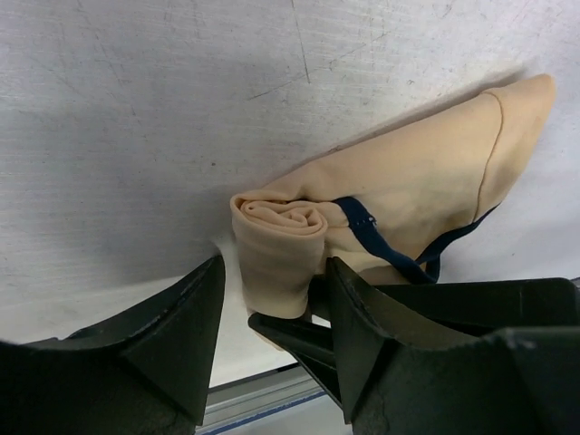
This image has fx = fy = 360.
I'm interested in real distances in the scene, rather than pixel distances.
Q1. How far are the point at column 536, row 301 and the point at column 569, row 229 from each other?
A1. about 0.250 m

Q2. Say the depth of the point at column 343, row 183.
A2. about 0.135 m

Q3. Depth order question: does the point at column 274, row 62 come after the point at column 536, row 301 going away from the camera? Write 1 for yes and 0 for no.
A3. 0

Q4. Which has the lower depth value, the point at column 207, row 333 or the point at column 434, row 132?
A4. the point at column 207, row 333

